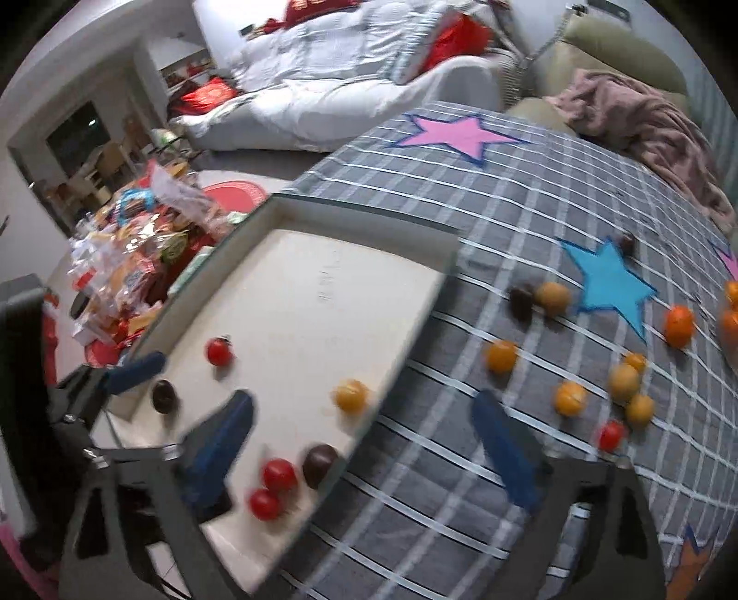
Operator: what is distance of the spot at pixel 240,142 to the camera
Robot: It's roughly 1.548 m from the lens.
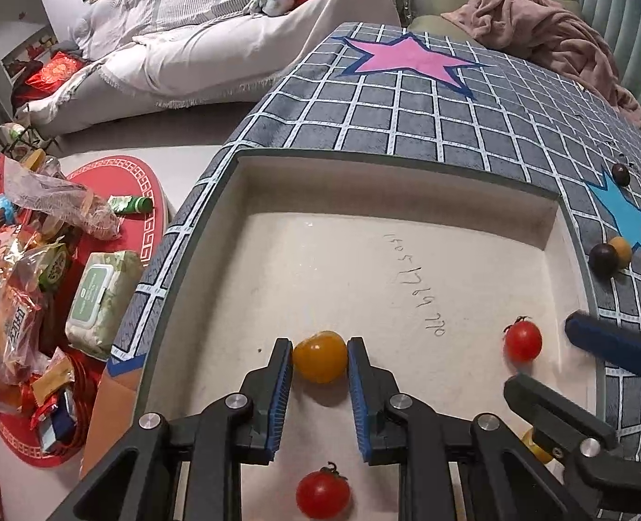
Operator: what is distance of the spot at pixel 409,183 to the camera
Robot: It's roughly 0.157 m from the lens.
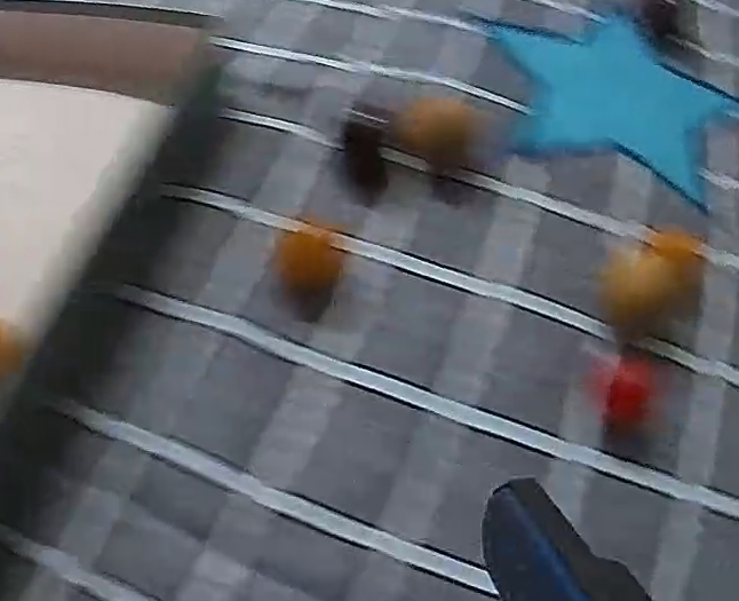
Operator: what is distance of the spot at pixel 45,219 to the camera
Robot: It's roughly 0.228 m from the lens.
